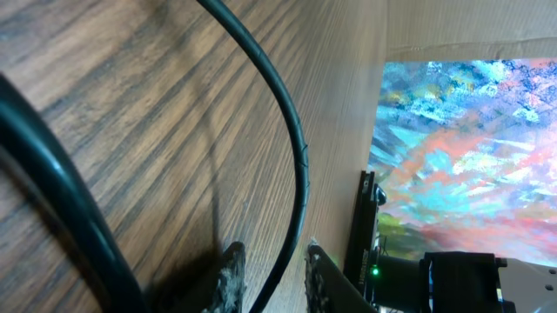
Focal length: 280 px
The spot at pixel (487, 154) from the spot at pixel (341, 149), distance?
A) 39.1 centimeters
B) 181.4 centimeters
C) 18.1 centimeters
D) 84.2 centimeters
Answer:
D
What's the distance from my viewpoint to the spot at pixel (345, 129)?
A) 88.7 centimeters
B) 28.5 centimeters
C) 50.3 centimeters
Answer:
B
How far away from the viewer does the spot at pixel (341, 149) sit?
A) 12.8 centimeters
B) 27.4 centimeters
Answer:
B
Which one's further back, the spot at pixel (357, 227) or the spot at pixel (514, 184)?
A) the spot at pixel (357, 227)
B) the spot at pixel (514, 184)
Answer:
B
How long would a straight line from the spot at pixel (478, 269) to the spot at pixel (435, 236) be?
A) 78.7 centimeters
B) 124.7 centimeters
Answer:
B
Find the difference in distance from the camera, the spot at pixel (435, 236) versus the spot at pixel (478, 269).
A) 30.8 centimeters
B) 108.2 centimeters
C) 202.7 centimeters
D) 57.7 centimeters
Answer:
B
Depth estimate for the spot at pixel (487, 154), please.
A) 87.4 centimeters
B) 125.8 centimeters
Answer:
A
